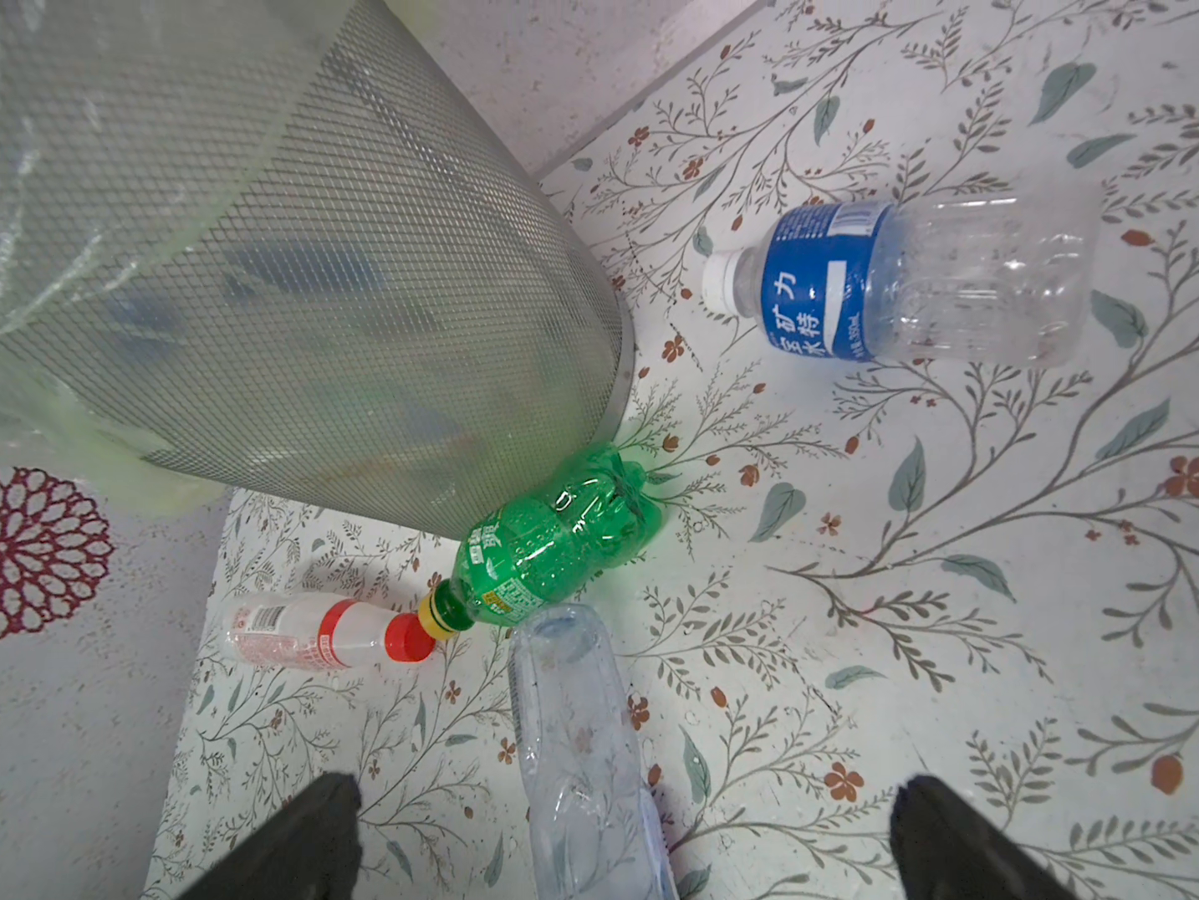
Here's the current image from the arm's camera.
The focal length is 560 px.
Question: Of the two ends of the x-interval covering the green bottle at (x=578, y=528) and the blue-labelled bottle at (x=934, y=277), which, left or right, is set by the green bottle at (x=578, y=528)?
Answer: left

Question: Should I tell a person facing the camera to turn to their right from the green bottle at (x=578, y=528) to find the blue-labelled bottle at (x=934, y=277)?
Answer: no

